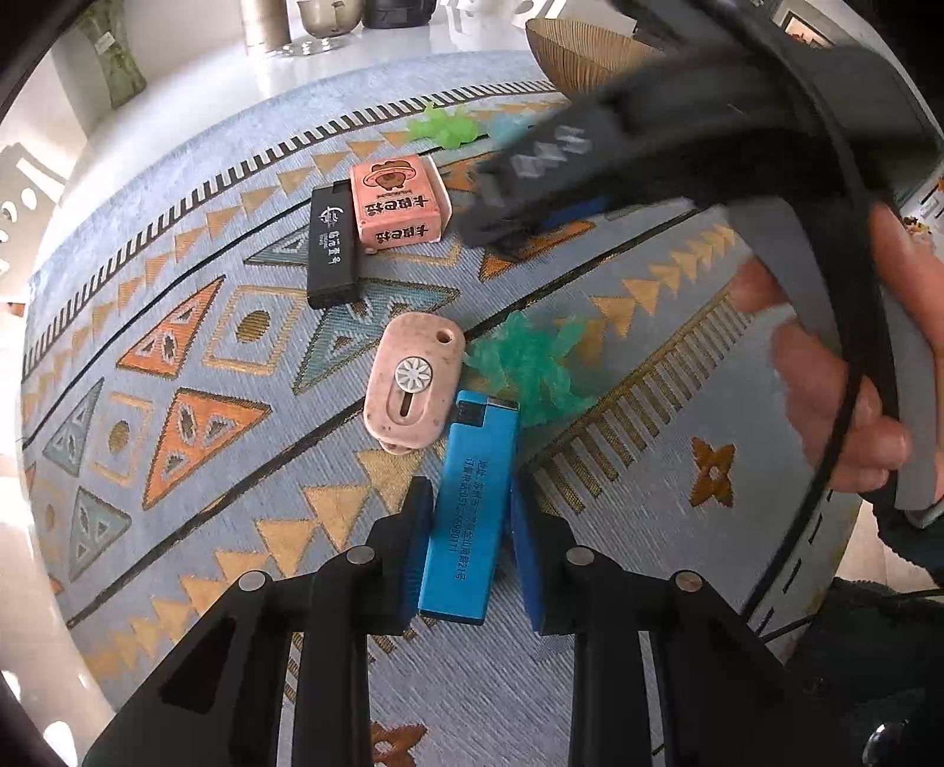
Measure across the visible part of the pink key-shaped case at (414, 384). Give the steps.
Physical span ≈ 3.3 cm
Edges: (371, 372), (454, 395)
Span in pixels = √((454 - 371)² + (395 - 372)²) = 86 px
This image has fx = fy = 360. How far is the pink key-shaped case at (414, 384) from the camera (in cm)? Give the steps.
Distance from the camera = focal length × physical span / span in pixels = 360 × 3.3 / 86 = 13.8 cm
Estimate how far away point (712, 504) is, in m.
0.142
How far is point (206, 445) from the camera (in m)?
0.126
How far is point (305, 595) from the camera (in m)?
0.066
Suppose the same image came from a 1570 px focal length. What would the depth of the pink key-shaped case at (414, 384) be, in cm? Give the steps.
Distance from the camera = focal length × physical span / span in pixels = 1570 × 3.3 / 86 = 60.2 cm
